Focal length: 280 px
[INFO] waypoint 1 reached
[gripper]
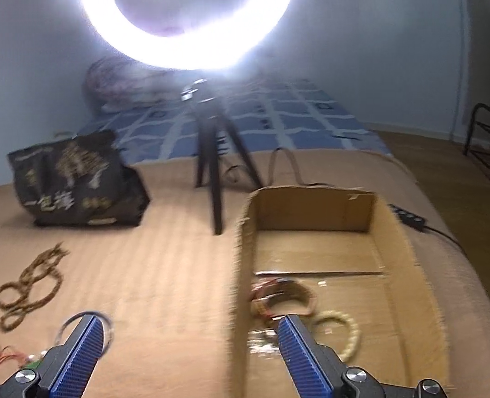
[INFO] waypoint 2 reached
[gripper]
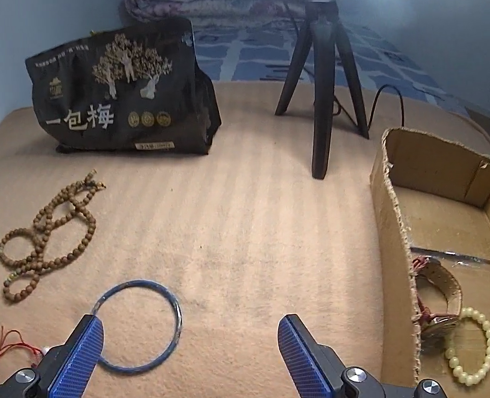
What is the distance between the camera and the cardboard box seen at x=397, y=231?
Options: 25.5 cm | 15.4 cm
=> 15.4 cm
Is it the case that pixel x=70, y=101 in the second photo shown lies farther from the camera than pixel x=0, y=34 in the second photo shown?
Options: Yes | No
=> No
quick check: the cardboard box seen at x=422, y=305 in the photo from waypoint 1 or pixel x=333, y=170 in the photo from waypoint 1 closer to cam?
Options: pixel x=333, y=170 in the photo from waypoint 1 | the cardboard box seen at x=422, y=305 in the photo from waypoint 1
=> the cardboard box seen at x=422, y=305 in the photo from waypoint 1
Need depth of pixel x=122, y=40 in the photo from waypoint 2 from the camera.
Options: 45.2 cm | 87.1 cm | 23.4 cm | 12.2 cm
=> 23.4 cm
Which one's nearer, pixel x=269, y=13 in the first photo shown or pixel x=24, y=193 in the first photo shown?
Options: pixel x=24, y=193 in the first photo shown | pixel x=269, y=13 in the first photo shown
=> pixel x=269, y=13 in the first photo shown
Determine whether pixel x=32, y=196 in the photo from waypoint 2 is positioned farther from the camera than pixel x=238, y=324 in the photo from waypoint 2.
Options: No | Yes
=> Yes
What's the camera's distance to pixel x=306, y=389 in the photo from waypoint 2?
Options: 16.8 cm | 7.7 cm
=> 7.7 cm
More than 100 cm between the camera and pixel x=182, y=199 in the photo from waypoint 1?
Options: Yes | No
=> No
